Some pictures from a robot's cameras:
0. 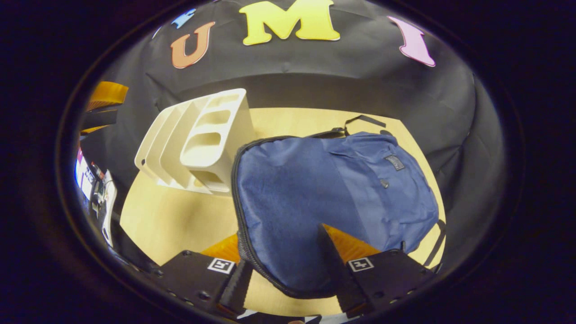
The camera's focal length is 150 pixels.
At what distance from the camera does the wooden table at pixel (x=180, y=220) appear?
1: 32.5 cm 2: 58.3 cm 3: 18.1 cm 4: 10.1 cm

1

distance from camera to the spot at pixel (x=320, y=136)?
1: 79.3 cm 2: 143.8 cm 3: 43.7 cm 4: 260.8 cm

3

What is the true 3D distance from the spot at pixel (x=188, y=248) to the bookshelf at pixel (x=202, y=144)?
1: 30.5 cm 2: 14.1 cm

1

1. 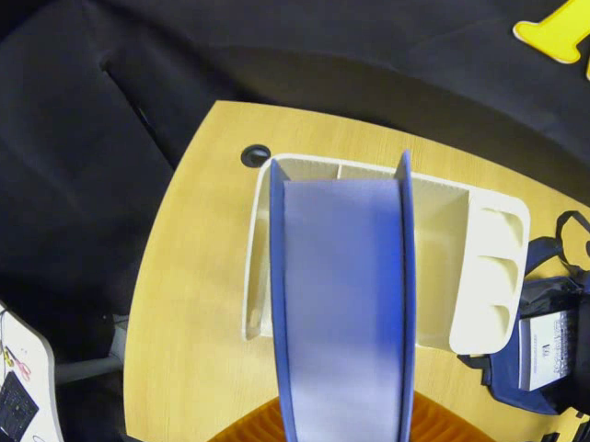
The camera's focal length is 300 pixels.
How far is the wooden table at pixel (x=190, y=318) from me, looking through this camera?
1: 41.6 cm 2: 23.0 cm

1

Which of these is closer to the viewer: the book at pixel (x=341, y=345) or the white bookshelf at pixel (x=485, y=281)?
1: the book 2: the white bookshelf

1

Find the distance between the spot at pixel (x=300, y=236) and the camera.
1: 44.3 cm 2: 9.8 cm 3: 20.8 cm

2

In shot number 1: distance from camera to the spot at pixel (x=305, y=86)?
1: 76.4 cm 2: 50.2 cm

2

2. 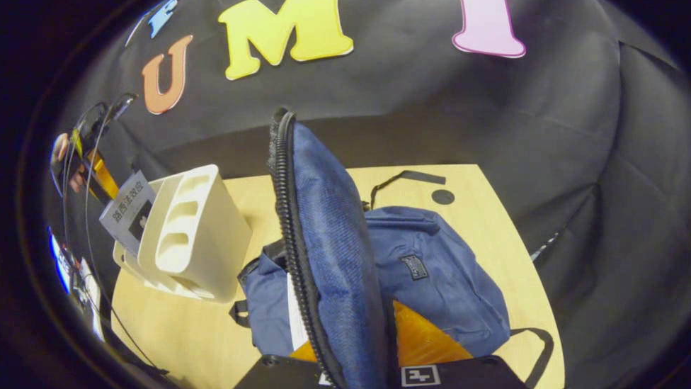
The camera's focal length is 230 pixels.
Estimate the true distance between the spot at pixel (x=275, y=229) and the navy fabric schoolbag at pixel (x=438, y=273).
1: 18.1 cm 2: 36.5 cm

2

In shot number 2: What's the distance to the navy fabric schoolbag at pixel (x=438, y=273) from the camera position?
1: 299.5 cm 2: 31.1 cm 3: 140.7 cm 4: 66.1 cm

2

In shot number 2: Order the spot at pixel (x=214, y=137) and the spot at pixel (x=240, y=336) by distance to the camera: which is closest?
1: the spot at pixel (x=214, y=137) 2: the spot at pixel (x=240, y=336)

2

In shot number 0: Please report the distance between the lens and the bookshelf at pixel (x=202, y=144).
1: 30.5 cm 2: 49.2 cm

1

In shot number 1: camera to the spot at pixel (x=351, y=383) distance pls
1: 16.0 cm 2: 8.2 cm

2

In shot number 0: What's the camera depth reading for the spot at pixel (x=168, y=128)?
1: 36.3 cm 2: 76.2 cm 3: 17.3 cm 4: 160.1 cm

1

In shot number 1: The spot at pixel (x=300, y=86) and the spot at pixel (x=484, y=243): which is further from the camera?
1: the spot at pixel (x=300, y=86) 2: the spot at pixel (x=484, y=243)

1

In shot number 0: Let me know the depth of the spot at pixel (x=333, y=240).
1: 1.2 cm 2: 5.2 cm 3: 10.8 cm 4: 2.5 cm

3

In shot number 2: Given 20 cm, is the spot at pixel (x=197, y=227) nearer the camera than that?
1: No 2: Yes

1

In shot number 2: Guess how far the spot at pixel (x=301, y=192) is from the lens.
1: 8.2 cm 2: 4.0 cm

1

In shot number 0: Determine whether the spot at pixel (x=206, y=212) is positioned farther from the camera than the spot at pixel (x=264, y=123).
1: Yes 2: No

2

